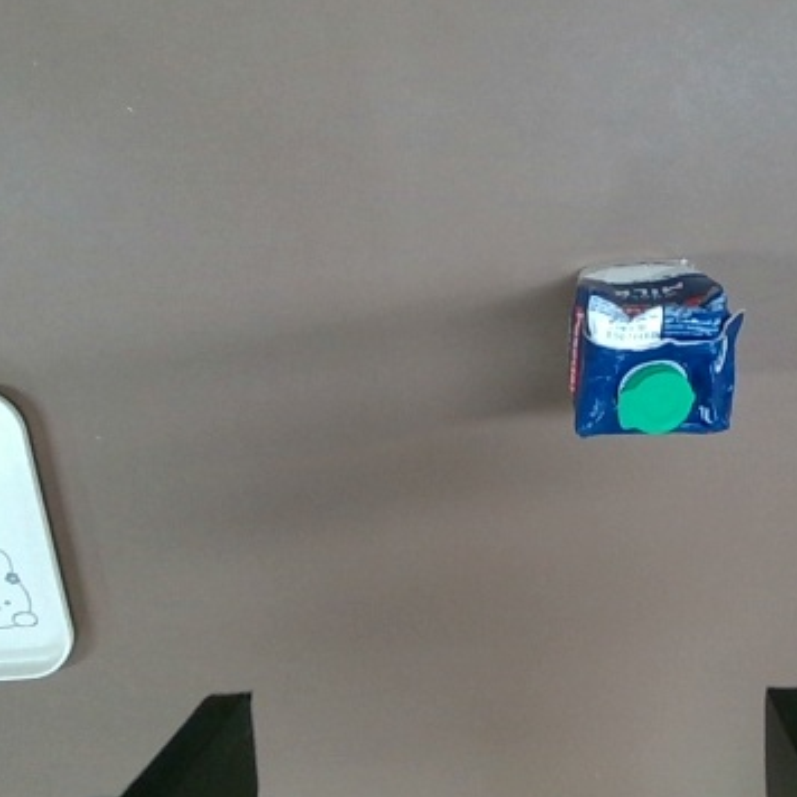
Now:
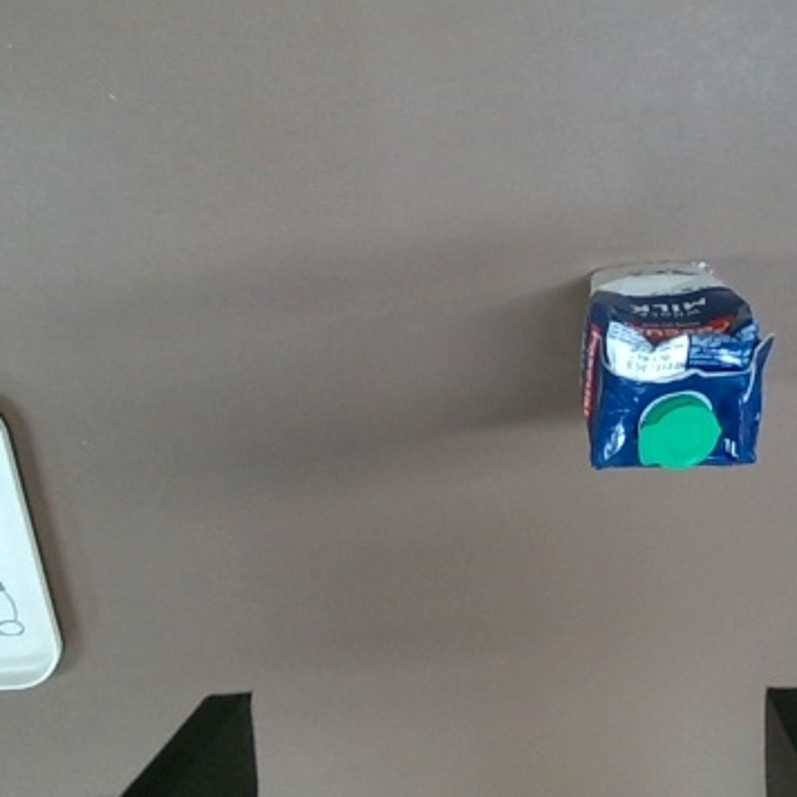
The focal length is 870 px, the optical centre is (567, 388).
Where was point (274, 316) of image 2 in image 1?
[280, 314]
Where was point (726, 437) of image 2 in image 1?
[700, 404]
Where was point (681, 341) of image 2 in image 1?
[656, 312]
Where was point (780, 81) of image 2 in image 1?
[753, 89]
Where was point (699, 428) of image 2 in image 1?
[674, 394]
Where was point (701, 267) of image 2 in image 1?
[682, 262]
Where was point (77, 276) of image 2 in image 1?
[94, 278]
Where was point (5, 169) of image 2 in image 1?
[29, 177]
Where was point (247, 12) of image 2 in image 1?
[257, 29]
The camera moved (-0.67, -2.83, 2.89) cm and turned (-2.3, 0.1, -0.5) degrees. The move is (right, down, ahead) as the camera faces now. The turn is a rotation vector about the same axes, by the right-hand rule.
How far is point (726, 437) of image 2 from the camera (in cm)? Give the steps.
In image 1: (700, 404)
Lens distortion: small
Corrected for the turn = (700, 404) rotated by (2.3, -0.1, 0.5) degrees = (698, 370)
Parallax in y = 370 - 437 = -67 px
Pixels from centre = 370 - 388 = -18 px
Depth = (focal length * move down - pixels from centre * move ahead) / parallax = (870 * (-2.83) - (-18) * 2.89) / (-67) = (-2462.1 - (-52.02)) / (-67) = -2410.08 / (-67) = 36.0 cm
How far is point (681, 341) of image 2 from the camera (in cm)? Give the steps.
In image 1: (656, 312)
Lens distortion: small
Corrected for the turn = (656, 312) rotated by (2.3, -0.1, 0.5) degrees = (656, 277)
Parallax in y = 277 - 341 = -64 px
Pixels from centre = 277 - 388 = -111 px
Depth = (focal length * move down - pixels from centre * move ahead) / parallax = (870 * (-2.83) - (-111) * 2.89) / (-64) = (-2462.1 - (-320.79)) / (-64) = -2141.31 / (-64) = 33.5 cm
